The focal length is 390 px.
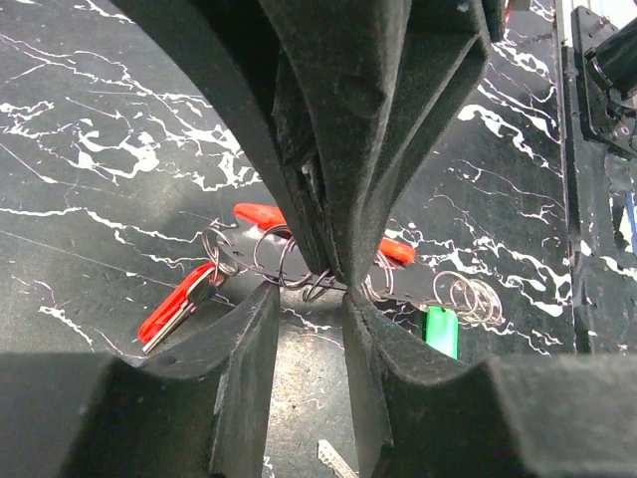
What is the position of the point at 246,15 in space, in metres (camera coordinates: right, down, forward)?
(-0.012, -0.041, 0.070)

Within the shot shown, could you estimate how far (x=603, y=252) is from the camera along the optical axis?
330 mm

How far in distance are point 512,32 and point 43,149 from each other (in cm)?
42.8

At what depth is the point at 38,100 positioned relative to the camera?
0.205 meters

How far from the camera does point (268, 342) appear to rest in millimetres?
111

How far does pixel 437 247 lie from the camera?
26.5 centimetres

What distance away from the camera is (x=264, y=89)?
80 millimetres

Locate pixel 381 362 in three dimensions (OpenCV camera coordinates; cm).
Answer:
(1.4, 2.3, 7.5)

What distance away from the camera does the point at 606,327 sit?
0.301 m

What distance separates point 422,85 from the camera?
0.094m

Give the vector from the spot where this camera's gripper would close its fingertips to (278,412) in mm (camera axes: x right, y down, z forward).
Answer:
(-15, 66, 45)

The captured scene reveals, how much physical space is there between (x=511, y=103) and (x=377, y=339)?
0.344 m

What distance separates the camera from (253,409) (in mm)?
87

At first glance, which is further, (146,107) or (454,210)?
(454,210)

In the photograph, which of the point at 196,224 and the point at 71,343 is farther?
the point at 196,224

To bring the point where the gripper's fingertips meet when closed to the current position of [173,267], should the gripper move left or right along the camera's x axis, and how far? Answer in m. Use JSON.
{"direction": "left", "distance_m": 0.069}

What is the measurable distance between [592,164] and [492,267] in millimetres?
191

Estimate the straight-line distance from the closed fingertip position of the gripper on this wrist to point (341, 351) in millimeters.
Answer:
81

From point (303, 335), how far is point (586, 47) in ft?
1.513

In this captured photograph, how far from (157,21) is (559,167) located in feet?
1.227

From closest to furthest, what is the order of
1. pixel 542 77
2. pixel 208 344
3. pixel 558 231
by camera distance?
pixel 208 344
pixel 558 231
pixel 542 77

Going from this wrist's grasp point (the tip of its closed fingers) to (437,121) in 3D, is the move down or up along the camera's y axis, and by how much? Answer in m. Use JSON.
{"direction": "up", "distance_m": 0.054}

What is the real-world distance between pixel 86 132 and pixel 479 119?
29.2cm

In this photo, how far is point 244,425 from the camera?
0.253 ft

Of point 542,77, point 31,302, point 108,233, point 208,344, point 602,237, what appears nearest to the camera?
point 208,344

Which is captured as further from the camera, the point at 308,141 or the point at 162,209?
the point at 162,209

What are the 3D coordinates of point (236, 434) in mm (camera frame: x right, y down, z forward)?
(-14, 35, 71)
